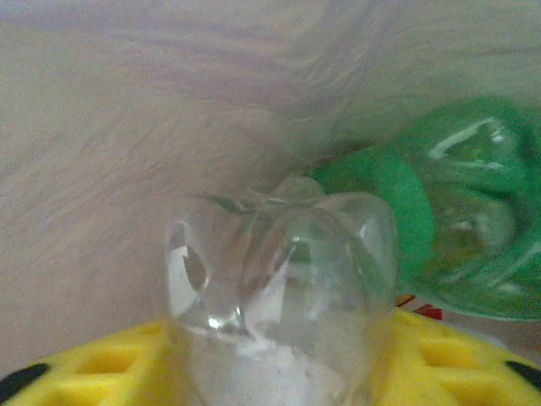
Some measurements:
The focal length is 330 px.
(1) Okay, the spot at (84, 353) versus the spot at (402, 228): which one's closer to the camera?
Solution: the spot at (84, 353)
(2) How far is the spot at (2, 231) from the spot at (41, 116)?
Solution: 4 cm
(3) How far into the scene is the spot at (76, 123), counting from the camera?
Solution: 8 cm
(4) Of the spot at (154, 132) and the spot at (104, 357), which sits deeper in the scene?
Solution: the spot at (154, 132)
